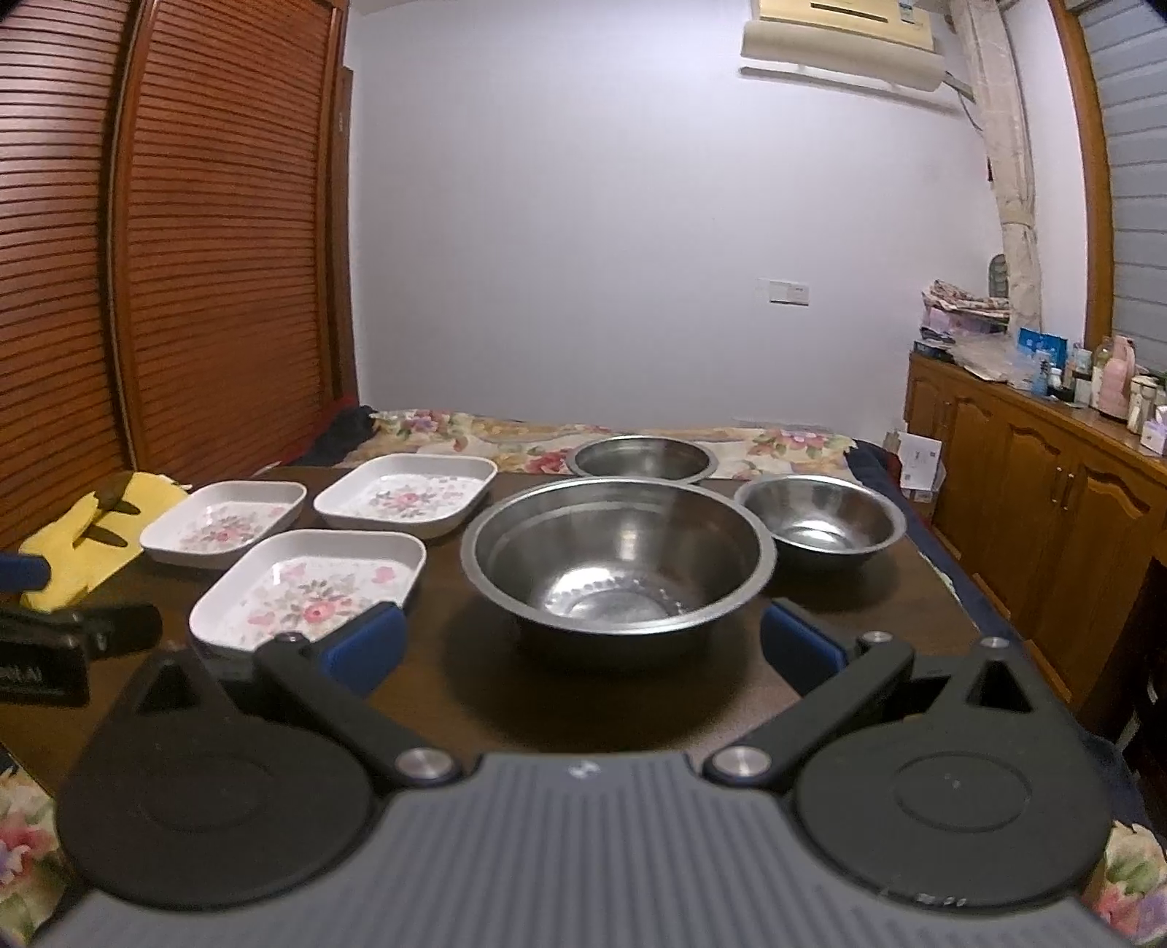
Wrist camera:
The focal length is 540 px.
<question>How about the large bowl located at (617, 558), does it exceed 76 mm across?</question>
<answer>Yes.</answer>
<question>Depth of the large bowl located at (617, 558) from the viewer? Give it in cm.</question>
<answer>About 34.9 cm from the camera.</answer>
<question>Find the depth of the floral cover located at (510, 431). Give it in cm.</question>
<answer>About 151.3 cm from the camera.</answer>
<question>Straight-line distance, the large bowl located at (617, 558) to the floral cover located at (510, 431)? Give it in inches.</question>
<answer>They're about 47.4 in apart.</answer>
